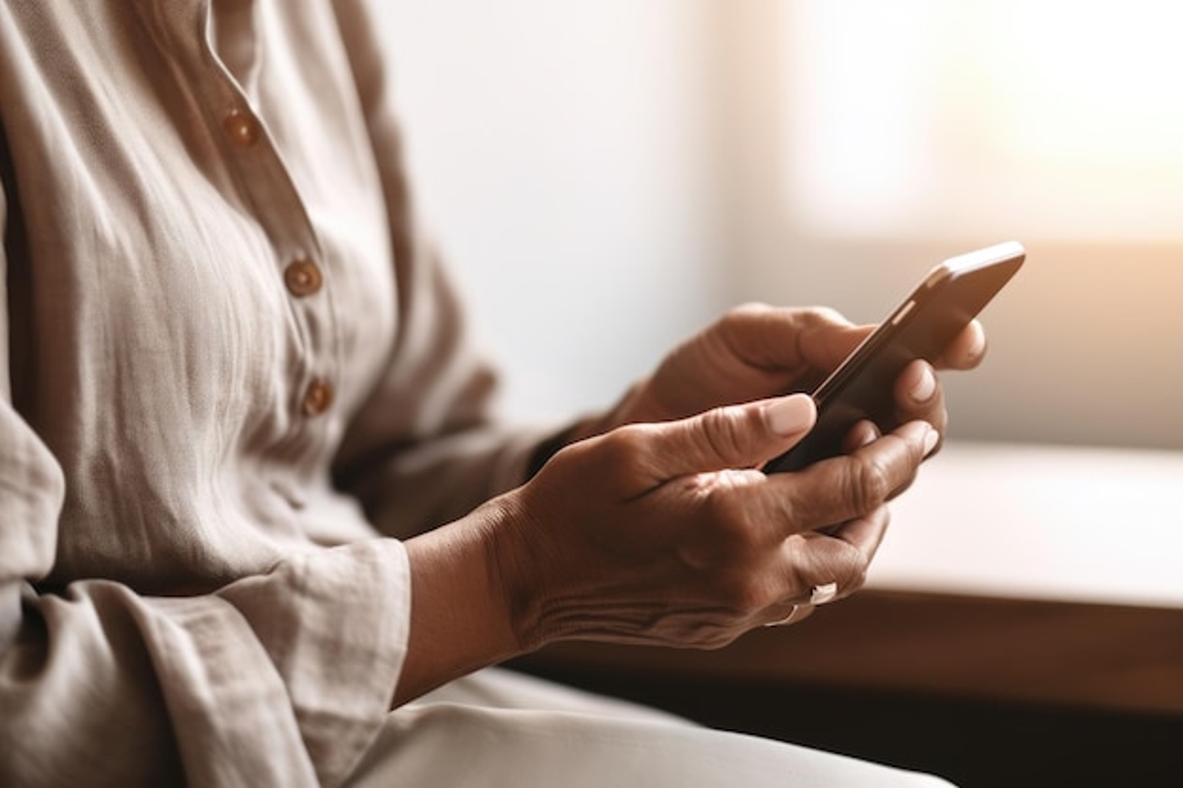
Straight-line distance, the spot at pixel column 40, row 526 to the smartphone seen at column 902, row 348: 30.3cm.
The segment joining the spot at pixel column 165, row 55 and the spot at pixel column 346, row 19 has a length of 17.3cm.
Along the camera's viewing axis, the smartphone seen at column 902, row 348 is 74.5cm out.
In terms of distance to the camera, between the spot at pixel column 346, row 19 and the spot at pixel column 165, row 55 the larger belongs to the spot at pixel column 346, row 19.
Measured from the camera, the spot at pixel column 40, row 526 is 65.8cm away.
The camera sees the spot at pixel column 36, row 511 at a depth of 65.6cm.
